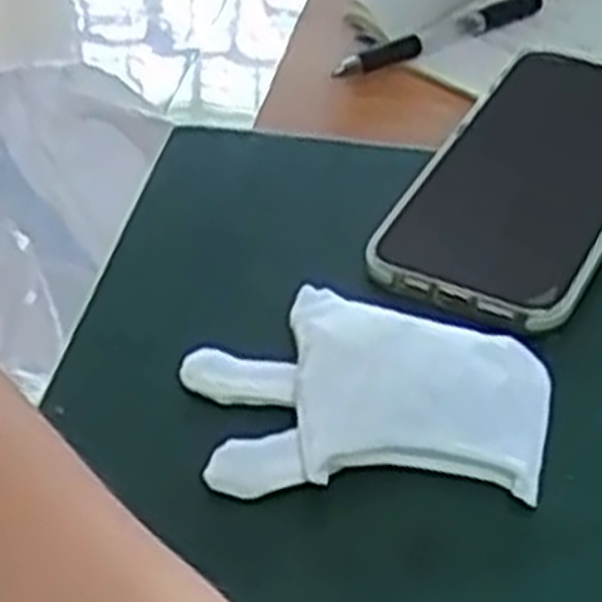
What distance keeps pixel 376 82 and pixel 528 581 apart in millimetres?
321

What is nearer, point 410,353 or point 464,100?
point 410,353

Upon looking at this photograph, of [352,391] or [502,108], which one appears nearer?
[352,391]

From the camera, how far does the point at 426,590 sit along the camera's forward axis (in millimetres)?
352

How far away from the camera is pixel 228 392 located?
15.66 inches

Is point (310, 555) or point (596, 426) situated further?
point (596, 426)

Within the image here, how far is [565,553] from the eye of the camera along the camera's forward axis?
1.162 ft

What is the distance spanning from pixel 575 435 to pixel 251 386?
111mm

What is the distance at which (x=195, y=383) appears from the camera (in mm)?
403

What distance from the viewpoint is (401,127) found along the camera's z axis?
0.595 meters

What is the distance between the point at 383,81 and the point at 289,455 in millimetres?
281

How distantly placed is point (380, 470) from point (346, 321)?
6.0 cm

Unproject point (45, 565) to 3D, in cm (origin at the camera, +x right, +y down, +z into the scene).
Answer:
(-6.0, 6.2, 27.0)

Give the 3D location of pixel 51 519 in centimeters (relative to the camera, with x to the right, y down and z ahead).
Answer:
(-5.9, 5.2, 27.4)

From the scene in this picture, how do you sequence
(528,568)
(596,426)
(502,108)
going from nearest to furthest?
(528,568) < (596,426) < (502,108)

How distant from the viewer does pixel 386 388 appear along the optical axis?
1.234 ft

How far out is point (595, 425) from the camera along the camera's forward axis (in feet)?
1.291

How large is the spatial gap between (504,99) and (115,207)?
0.980 ft

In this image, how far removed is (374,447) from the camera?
36.7 centimetres

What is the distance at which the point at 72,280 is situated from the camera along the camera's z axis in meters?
0.798

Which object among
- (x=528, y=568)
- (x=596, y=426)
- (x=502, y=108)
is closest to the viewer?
(x=528, y=568)

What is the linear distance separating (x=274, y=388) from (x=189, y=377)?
0.032 meters

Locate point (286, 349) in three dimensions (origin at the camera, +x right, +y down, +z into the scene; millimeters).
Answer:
(-5, 17, 405)
